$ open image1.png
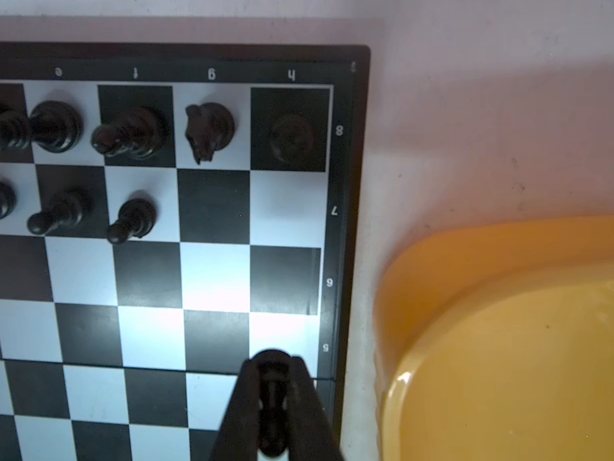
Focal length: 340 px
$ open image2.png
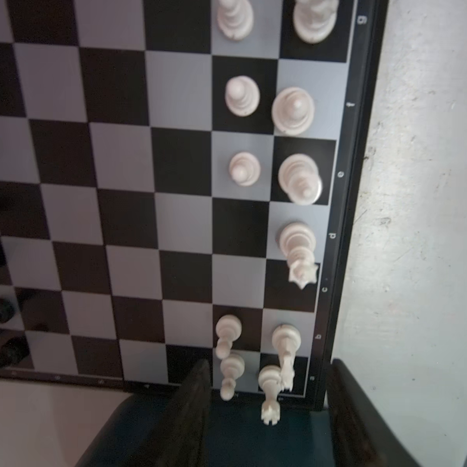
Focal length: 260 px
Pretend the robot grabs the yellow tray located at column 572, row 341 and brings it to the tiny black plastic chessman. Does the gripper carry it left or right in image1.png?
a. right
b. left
b. left
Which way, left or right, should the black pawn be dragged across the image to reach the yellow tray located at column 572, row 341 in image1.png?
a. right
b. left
a. right
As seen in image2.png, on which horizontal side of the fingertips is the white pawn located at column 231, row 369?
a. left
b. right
a. left
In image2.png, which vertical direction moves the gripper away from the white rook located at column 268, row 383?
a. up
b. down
a. up
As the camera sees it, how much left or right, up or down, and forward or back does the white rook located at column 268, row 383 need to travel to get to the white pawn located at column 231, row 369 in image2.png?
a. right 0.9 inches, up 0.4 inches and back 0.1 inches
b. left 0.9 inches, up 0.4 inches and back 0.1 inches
b. left 0.9 inches, up 0.4 inches and back 0.1 inches
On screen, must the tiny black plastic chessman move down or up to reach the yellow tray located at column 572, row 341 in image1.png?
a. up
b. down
b. down
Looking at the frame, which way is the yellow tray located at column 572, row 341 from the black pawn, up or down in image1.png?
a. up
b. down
b. down
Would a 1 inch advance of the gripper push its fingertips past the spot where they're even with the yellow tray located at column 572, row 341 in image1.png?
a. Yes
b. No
b. No
